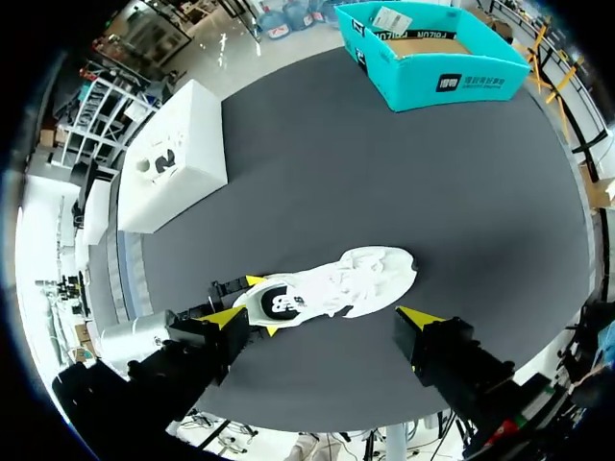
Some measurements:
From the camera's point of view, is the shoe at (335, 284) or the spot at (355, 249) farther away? spot at (355, 249)
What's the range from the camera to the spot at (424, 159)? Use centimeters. 33
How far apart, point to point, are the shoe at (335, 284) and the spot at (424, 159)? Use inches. 11
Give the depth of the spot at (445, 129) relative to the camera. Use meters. 0.32
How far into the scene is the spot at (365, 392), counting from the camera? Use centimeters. 33
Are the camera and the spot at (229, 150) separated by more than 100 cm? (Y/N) N
